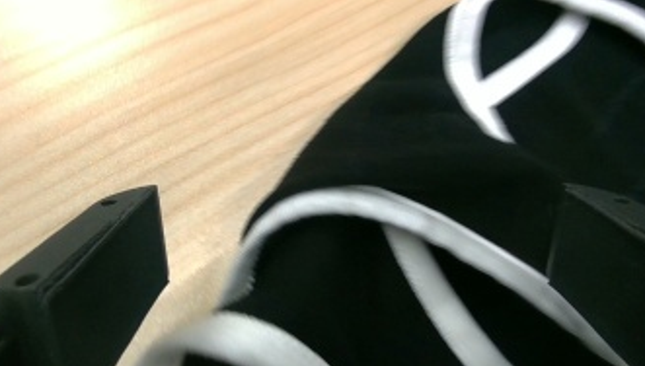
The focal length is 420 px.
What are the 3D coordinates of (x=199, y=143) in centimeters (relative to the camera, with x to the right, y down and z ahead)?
(-4.2, -1.4, 14.4)

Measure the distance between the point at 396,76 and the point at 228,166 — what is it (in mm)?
70

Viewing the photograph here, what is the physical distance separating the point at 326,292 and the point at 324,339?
1.1 cm

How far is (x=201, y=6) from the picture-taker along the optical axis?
0.169m

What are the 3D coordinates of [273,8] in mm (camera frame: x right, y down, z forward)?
(-20, -72, 172)

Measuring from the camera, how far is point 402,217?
0.109 metres

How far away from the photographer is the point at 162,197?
0.444ft

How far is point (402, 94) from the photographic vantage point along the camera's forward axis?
0.150 m

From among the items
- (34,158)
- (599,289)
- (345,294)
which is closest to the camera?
(599,289)

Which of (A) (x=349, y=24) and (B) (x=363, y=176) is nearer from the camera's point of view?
(B) (x=363, y=176)

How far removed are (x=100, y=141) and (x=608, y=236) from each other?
0.144 m

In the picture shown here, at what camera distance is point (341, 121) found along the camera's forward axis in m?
0.147

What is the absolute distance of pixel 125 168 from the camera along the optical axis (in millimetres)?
138

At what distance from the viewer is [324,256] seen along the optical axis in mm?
106

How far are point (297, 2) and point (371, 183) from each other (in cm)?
9.9

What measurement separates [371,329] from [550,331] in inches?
1.73

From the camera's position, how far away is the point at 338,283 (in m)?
0.104

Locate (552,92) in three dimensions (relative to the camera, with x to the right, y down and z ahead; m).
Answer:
(0.091, -0.036, 0.165)

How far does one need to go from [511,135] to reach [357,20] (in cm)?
7.6

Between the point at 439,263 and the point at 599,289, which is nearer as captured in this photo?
the point at 599,289

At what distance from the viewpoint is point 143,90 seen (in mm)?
151

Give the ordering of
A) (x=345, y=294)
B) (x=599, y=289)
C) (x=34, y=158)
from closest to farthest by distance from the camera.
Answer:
(x=599, y=289), (x=345, y=294), (x=34, y=158)
